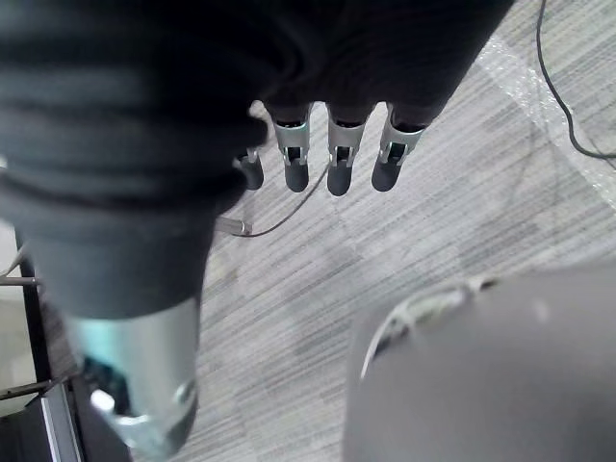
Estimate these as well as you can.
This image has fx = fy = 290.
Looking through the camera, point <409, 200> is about 638 millimeters away.
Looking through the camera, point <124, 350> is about 61 millimeters away.
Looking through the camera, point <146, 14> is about 40 millimeters away.
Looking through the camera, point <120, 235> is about 51 millimeters away.
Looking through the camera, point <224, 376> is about 851 millimeters away.
